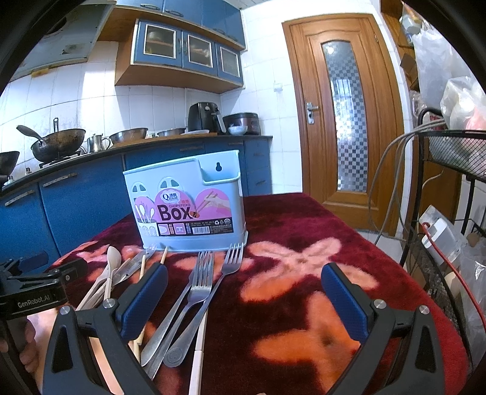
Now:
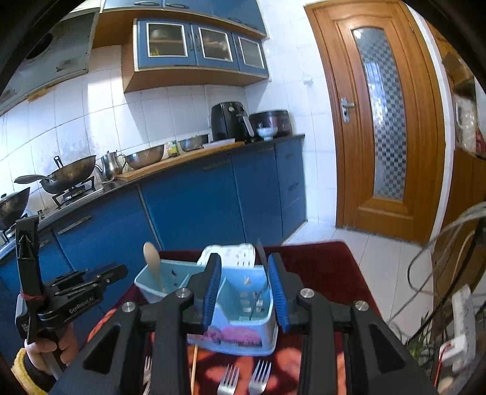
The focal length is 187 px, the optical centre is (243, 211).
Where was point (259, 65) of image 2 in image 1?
[235, 73]
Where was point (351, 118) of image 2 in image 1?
[315, 120]
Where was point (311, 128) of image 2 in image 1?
[278, 131]
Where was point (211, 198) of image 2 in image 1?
hidden
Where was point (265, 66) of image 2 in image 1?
[241, 75]
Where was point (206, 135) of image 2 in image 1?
[182, 128]
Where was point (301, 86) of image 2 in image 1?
[271, 93]
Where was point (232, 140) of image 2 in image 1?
[207, 131]
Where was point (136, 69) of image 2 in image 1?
[131, 62]
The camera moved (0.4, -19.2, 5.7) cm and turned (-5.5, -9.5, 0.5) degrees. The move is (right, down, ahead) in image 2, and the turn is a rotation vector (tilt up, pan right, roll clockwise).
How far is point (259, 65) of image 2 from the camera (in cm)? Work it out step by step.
In image 1: (235, 73)
Lens distortion: too large to triangulate
Estimated depth ≈ 117.3 cm
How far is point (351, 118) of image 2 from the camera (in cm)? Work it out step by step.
In image 1: (315, 120)
Lens distortion: too large to triangulate
Estimated depth ≈ 103.5 cm
